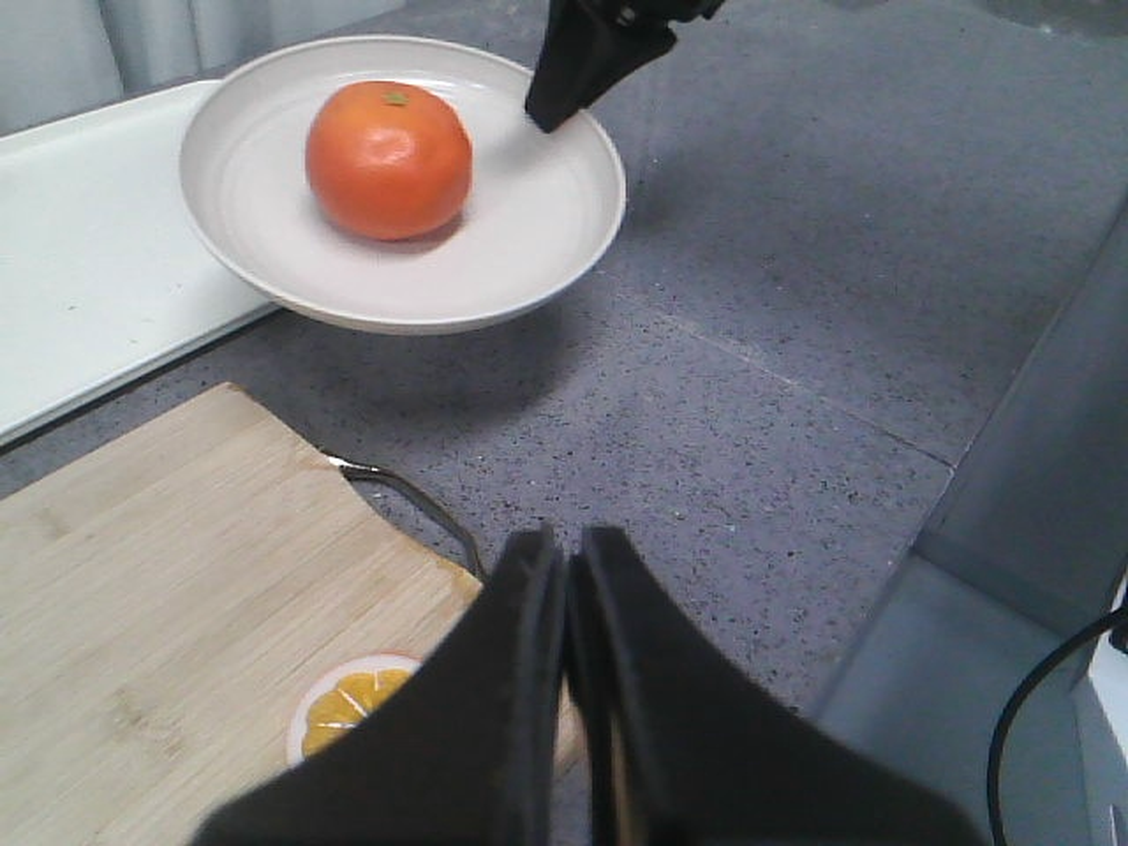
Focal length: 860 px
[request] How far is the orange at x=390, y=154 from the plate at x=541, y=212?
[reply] The distance is about 0.086 m.
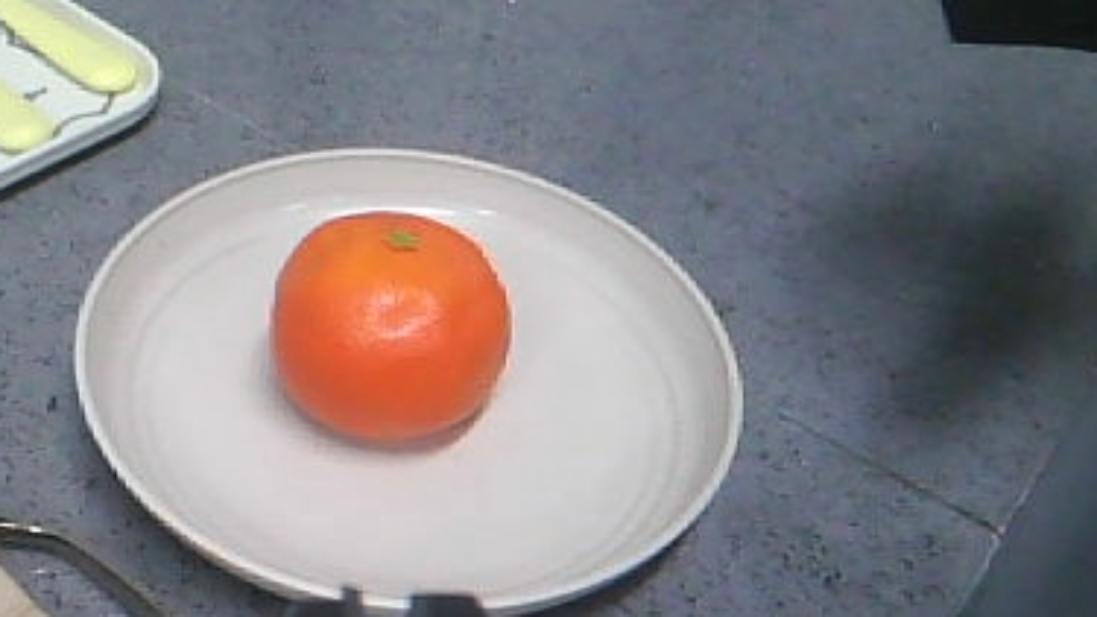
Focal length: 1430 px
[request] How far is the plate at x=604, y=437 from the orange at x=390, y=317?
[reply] The distance is about 0.087 m.
